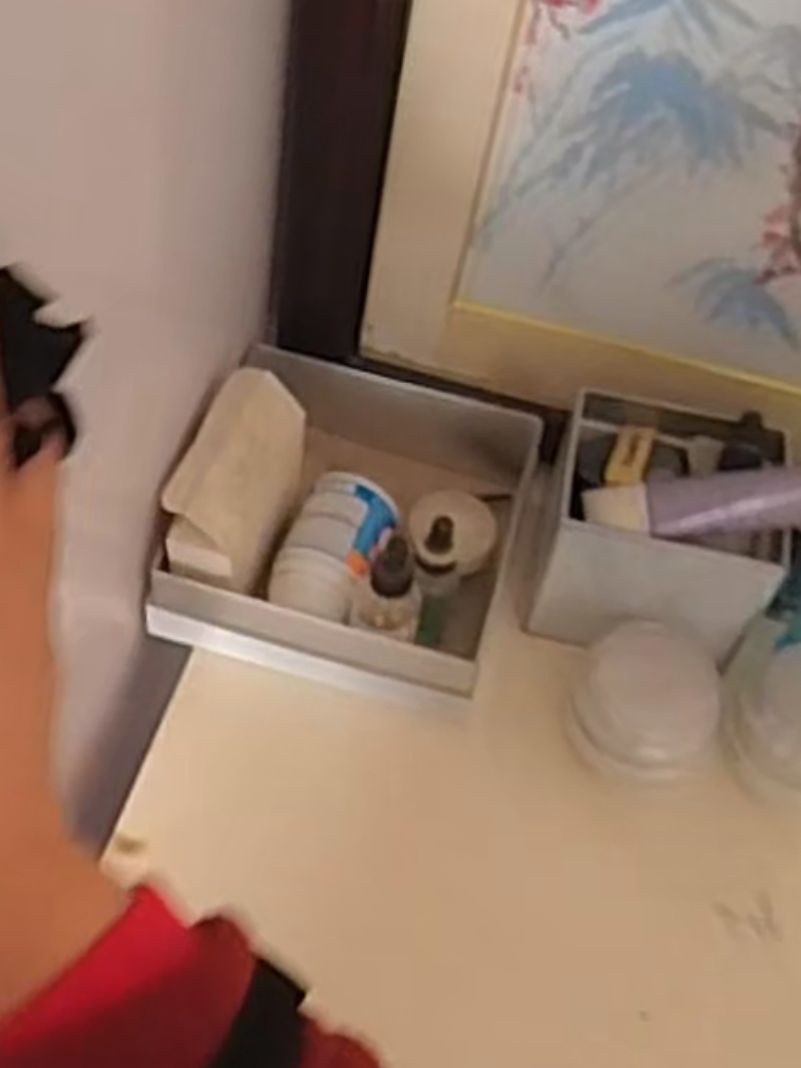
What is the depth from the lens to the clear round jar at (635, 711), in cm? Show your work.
Opposite edges: (642, 620), (642, 780)
Real span across the line of sight ≈ 7.6 cm
Apparent span = 780 - 620 = 160 px
Focal length ≈ 1330 px
Distance = focal length · real span / apparent span = 1330 · 7.6 / 160 = 63.2 cm
